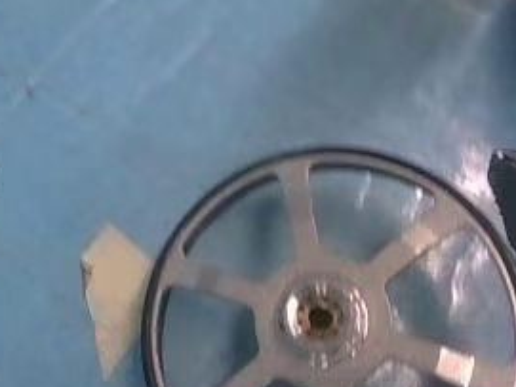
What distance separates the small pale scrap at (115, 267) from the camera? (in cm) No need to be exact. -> 19 centimeters.
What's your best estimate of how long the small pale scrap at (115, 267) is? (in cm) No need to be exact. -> My estimate is 3 centimeters.
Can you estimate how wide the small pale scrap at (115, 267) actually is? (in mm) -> Probably around 13 millimeters.
